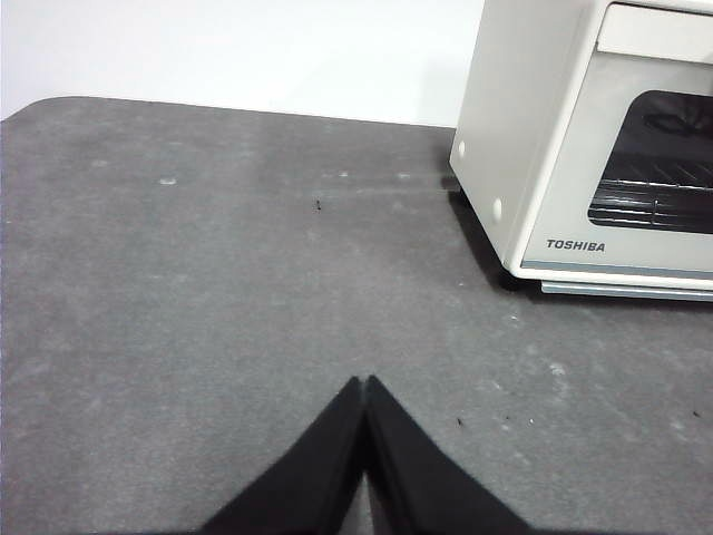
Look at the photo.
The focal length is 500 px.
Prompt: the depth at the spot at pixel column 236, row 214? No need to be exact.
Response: about 44 cm

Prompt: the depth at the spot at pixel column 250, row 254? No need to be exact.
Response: about 39 cm

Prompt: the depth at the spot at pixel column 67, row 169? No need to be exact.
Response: about 48 cm

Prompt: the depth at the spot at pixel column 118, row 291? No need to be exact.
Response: about 33 cm

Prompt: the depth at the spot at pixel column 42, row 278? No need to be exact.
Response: about 34 cm

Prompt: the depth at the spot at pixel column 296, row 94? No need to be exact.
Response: about 68 cm

